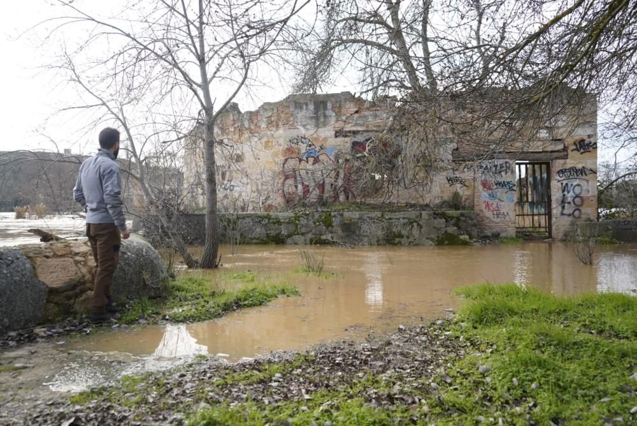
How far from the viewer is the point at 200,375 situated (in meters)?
3.55

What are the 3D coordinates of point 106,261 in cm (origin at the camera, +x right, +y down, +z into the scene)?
(-228, 52, 491)

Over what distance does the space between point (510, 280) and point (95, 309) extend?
6.49 m

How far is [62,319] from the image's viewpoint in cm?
488

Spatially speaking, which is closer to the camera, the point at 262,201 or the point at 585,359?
the point at 585,359

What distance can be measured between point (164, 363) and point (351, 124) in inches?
515

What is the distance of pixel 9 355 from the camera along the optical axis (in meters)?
3.97

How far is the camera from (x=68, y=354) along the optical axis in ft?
13.3

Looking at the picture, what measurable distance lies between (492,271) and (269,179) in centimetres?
957

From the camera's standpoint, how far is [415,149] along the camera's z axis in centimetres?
1239

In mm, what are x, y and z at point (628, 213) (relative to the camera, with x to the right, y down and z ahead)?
(10147, 10, 14953)

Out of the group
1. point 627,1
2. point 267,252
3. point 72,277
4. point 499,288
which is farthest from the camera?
point 267,252

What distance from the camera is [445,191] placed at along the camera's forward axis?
606 inches

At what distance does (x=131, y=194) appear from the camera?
11.3 meters

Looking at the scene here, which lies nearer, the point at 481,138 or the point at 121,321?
the point at 121,321

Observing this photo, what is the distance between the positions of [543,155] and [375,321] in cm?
1197

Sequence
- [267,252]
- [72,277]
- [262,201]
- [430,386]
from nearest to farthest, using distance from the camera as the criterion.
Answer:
[430,386]
[72,277]
[267,252]
[262,201]

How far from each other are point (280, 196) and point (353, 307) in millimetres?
10778

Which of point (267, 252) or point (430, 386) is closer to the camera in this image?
point (430, 386)

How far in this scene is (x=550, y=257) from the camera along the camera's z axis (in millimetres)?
10797

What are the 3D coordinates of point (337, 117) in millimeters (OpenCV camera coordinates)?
(683, -3346, 16047)

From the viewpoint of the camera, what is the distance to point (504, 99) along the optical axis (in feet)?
16.3

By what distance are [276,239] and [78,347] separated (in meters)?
10.1
